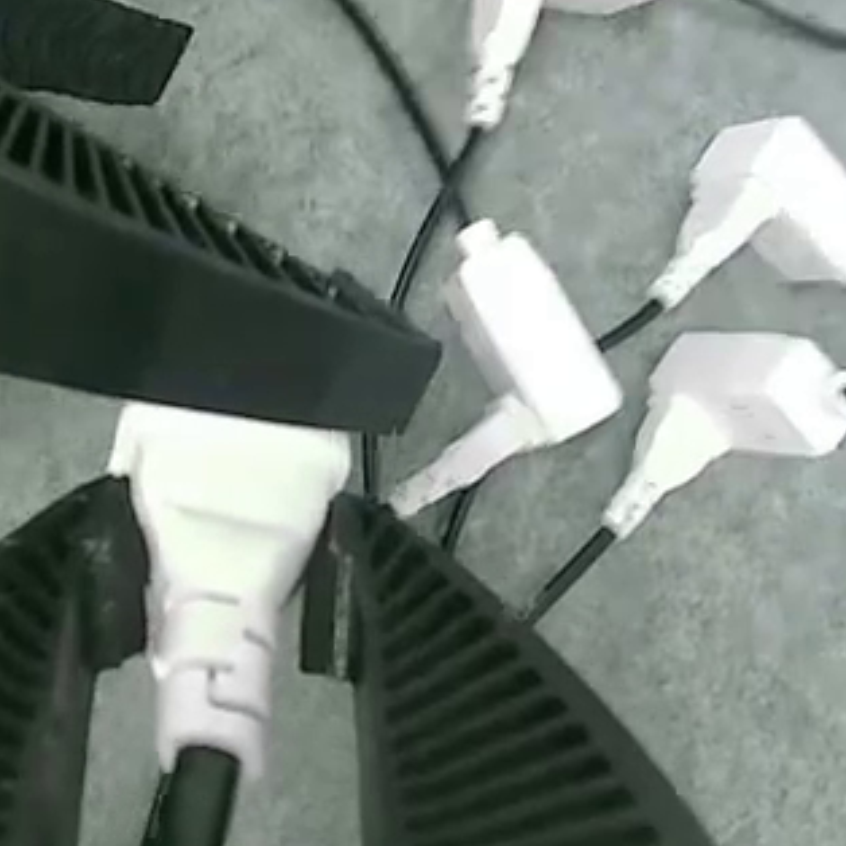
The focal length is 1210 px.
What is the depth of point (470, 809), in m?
0.089
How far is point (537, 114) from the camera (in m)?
0.331
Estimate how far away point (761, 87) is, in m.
0.360
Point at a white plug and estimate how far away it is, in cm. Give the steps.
Location: (769, 187)
Opposite edges: (751, 124), (768, 263)
Span in the image = sqrt((768 - 751)**2 + (263 - 124)**2) = 140 px
True span ~ 3.9 cm
Distance = focal length * true span / span in the image = 1210 * 3.9 / 140 = 33.7 cm
